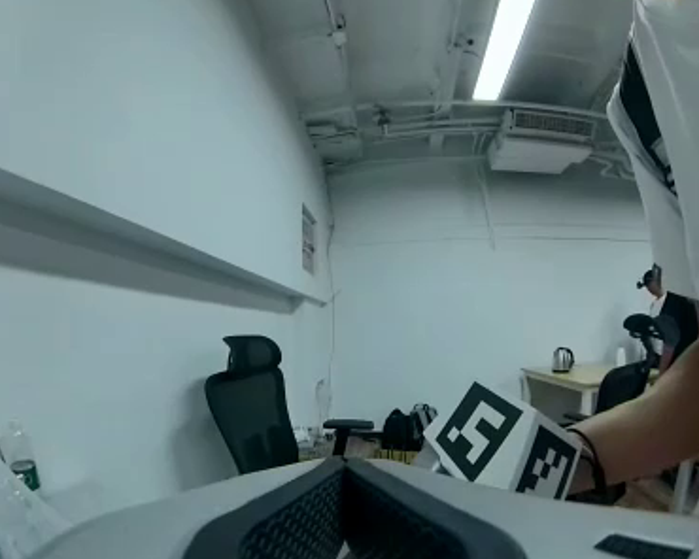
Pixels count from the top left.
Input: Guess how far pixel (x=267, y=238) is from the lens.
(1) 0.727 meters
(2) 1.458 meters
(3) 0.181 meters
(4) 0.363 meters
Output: (2)
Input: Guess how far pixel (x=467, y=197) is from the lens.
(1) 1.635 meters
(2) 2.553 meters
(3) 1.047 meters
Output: (2)
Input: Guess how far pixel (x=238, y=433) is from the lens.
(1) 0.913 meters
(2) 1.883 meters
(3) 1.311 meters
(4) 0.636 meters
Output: (1)
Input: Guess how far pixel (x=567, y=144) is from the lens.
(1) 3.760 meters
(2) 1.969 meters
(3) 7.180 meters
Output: (2)
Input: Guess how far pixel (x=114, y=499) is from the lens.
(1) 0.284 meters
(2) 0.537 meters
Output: (2)
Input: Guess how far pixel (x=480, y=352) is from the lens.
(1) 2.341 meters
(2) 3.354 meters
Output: (1)
